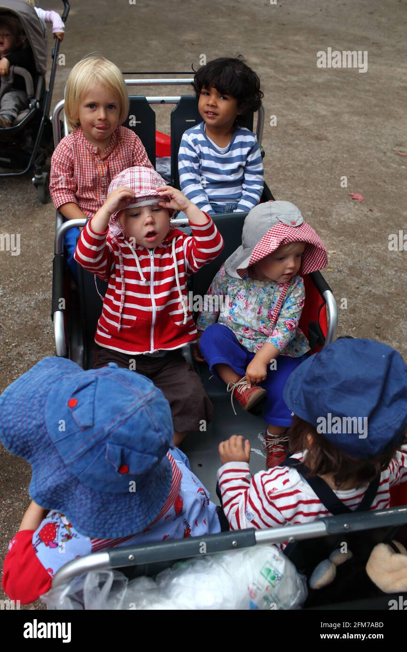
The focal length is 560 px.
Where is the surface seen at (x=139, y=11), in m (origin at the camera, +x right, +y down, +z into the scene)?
(-0.91, -4.48, 7.96)

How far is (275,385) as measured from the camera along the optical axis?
2129mm

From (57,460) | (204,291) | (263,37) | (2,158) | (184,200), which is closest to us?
(57,460)

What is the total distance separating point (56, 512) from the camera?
4.26ft

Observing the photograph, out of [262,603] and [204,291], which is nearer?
[262,603]

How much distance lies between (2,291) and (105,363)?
166 cm

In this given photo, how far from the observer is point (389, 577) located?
122 cm

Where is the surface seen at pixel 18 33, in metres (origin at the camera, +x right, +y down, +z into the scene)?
(-1.33, -2.11, 4.02)

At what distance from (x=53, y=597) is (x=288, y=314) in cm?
131

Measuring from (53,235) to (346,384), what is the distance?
3.02 meters

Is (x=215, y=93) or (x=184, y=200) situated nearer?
(x=184, y=200)

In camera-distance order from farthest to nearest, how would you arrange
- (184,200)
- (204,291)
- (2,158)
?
(2,158) > (204,291) > (184,200)

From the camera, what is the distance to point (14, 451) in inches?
47.1

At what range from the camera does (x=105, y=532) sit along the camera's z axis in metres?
1.19

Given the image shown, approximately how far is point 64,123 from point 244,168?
3.02ft

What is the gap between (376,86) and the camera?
6.44 metres

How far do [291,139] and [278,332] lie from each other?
3.66 metres

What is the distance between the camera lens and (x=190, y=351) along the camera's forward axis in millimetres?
2318

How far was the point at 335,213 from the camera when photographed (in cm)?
439

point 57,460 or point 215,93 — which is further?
point 215,93

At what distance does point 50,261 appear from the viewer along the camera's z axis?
3684 mm

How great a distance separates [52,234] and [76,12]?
17.3 ft

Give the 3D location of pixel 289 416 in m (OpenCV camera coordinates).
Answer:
(0.32, 0.33, 2.07)
